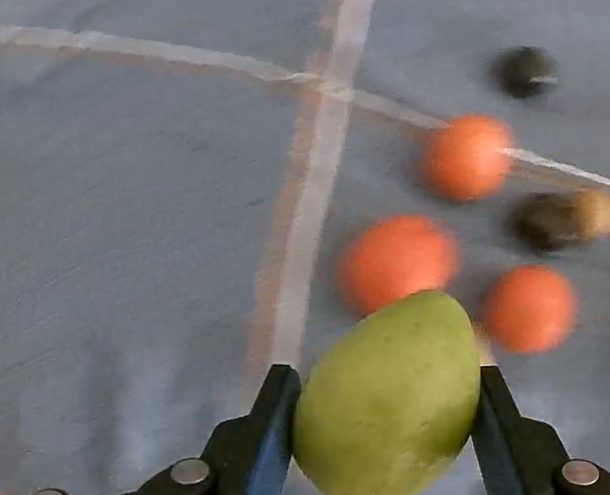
Need depth of the dark fruit near (x=523, y=72) from the camera. Report lengths in meters.
Roughly 0.208 m
Nearer to camera: the kiwi near (x=569, y=217), or the green mango near (x=387, y=401)?
The green mango
Depth to point (x=354, y=414), please. Report lengths in meters.
Roughly 0.086 m
What's the range from the camera to the blue checked tablecloth near (x=86, y=162) (meters)?
Roughly 0.192 m
Order point (x=601, y=130) and point (x=285, y=420) by distance to the camera: which is closest?
Point (x=285, y=420)
Which one is less deep in the scene, point (x=285, y=390) or point (x=573, y=70)?
Point (x=285, y=390)
How far away does point (x=562, y=270) sit from the point where this was shot (meters)?
Roughly 0.203 m
